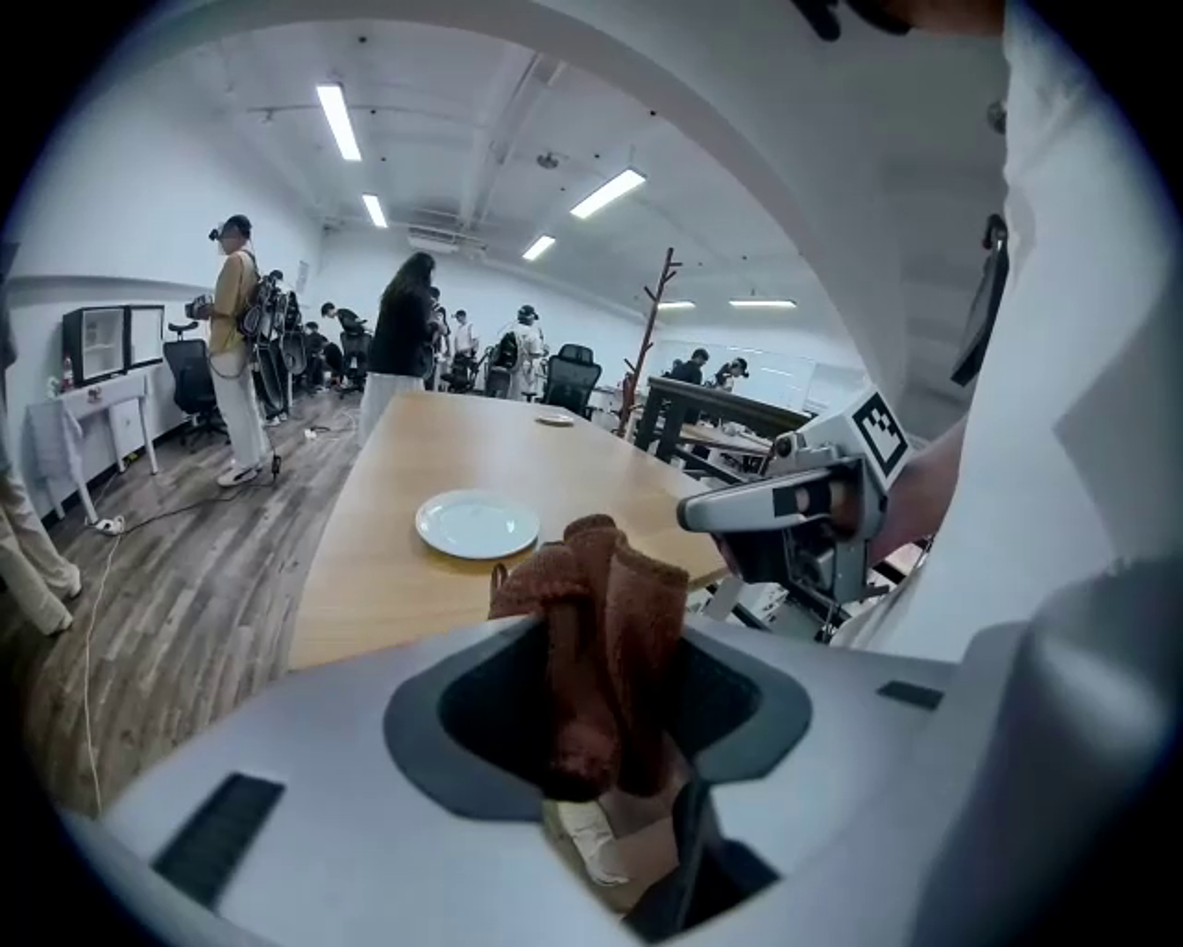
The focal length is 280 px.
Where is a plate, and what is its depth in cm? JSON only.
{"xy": [470, 524], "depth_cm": 31.2}
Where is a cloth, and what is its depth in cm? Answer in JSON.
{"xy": [614, 607], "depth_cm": 9.1}
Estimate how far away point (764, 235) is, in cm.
237.7
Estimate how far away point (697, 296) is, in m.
4.28
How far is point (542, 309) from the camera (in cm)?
449.3
